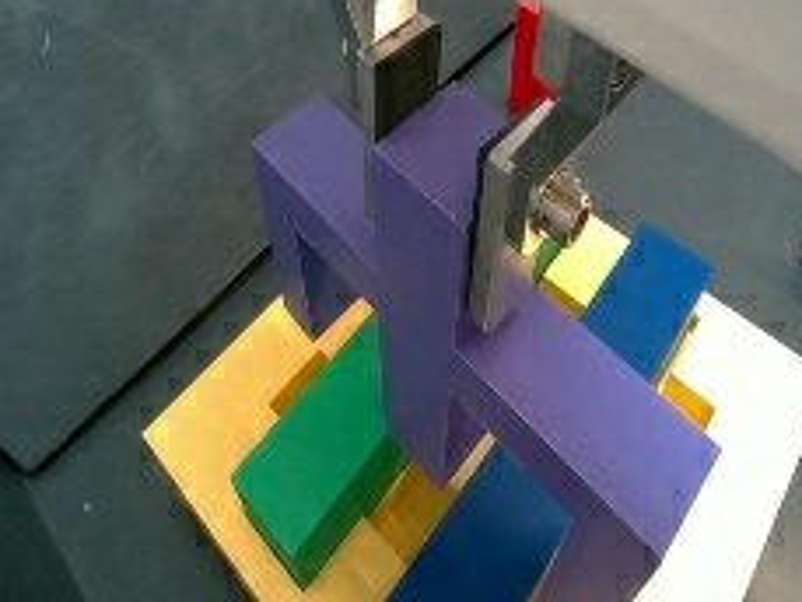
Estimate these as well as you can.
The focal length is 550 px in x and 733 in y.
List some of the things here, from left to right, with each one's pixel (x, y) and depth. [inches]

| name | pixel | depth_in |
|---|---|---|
| green block | [330, 460] | 8.3 |
| blue block | [649, 295] | 9.6 |

